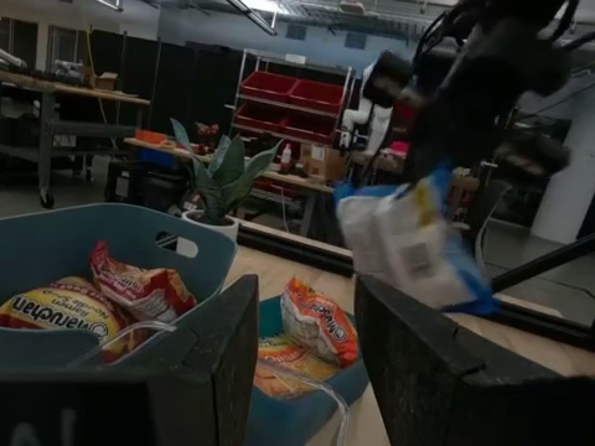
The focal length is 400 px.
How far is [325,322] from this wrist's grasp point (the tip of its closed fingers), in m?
0.292

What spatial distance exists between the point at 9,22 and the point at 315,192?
12.074 ft

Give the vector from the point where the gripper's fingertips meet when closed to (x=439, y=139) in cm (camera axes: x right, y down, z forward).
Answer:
(11.7, -9.2, 24.2)

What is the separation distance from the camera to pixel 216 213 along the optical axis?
24.80 inches

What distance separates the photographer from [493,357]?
6.4 cm

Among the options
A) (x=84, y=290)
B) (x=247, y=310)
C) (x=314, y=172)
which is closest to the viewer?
(x=247, y=310)

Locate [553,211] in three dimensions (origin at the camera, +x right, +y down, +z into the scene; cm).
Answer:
(273.2, -12.5, 440.5)

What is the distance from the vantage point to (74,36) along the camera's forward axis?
161.52 inches

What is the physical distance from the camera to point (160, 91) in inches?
148.97

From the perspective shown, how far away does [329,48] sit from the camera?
456.3cm

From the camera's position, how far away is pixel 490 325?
67.6 centimetres

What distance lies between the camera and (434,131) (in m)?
0.361

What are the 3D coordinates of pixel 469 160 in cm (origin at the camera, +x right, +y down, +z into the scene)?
(14.8, -5.4, 35.4)

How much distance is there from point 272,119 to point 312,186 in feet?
3.205

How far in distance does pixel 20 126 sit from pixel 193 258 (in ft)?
10.669

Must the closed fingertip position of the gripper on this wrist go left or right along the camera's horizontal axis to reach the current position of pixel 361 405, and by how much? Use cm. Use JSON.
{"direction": "right", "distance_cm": 5.8}

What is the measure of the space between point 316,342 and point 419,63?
274mm

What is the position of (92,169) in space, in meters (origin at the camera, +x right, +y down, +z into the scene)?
(-1.897, -0.498, 3.604)

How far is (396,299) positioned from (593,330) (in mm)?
762

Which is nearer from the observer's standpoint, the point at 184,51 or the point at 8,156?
the point at 8,156

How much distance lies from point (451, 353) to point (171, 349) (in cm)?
4.5

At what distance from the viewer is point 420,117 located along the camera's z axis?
1.226 feet

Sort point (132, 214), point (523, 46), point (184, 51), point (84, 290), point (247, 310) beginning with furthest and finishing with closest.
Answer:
point (184, 51) → point (132, 214) → point (84, 290) → point (523, 46) → point (247, 310)

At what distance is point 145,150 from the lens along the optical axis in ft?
9.079

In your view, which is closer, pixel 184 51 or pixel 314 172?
pixel 314 172

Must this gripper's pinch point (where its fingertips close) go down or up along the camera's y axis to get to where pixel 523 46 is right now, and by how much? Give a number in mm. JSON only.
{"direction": "up", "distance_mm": 154}

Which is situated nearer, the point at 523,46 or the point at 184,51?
the point at 523,46
